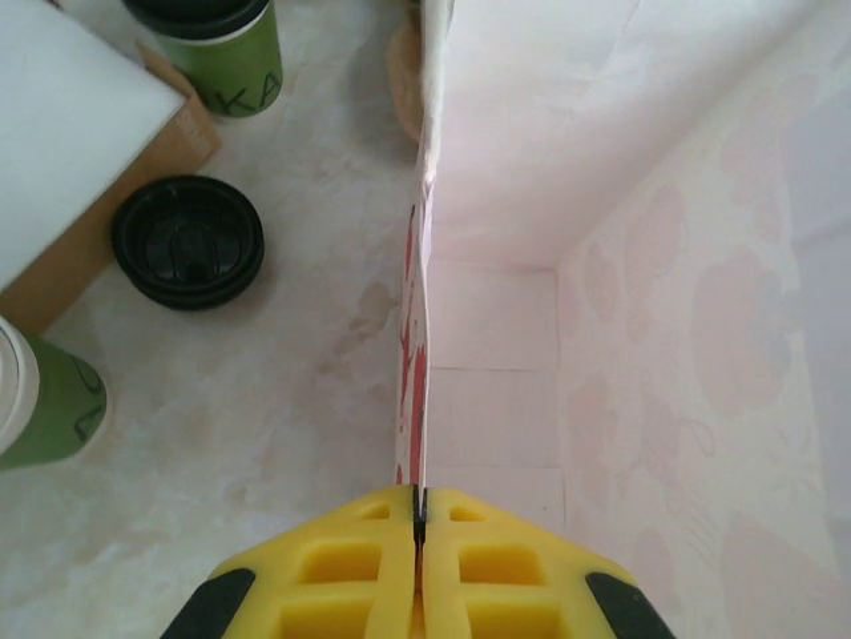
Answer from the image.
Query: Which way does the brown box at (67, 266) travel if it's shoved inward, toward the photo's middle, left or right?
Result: right
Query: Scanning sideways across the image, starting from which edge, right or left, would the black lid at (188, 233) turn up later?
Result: right
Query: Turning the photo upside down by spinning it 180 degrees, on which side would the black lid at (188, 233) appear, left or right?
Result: right
